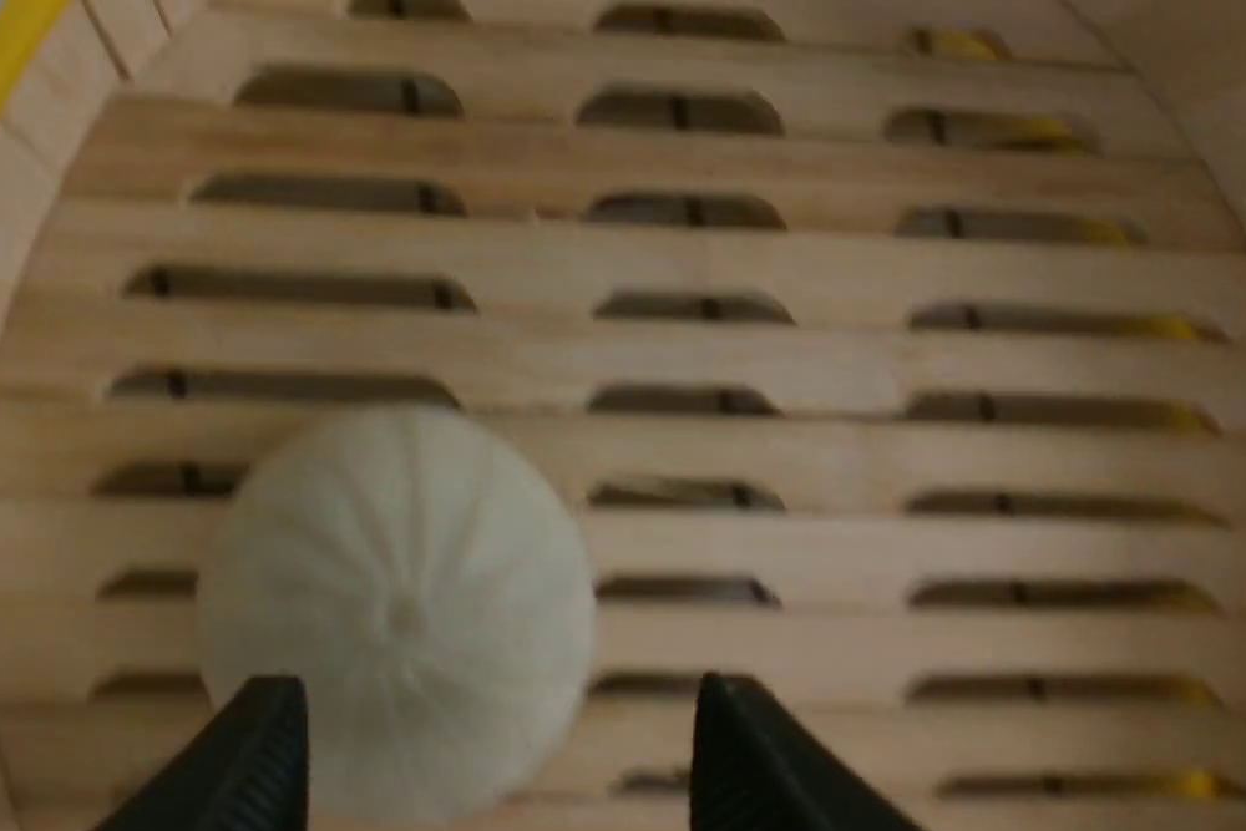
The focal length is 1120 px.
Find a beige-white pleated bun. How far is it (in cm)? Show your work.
Position in the image: (396, 618)
Edges: (259, 462), (540, 767)
Span in pixels = sqrt((540 - 259)**2 + (767 - 462)**2) = 415 px
Physical span ~ 5.4 cm
Distance from the camera = focal length * physical span / span in pixels = 1120 * 5.4 / 415 = 14.6 cm
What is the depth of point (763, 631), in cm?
17.7
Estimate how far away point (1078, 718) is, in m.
0.180
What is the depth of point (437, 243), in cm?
17.7
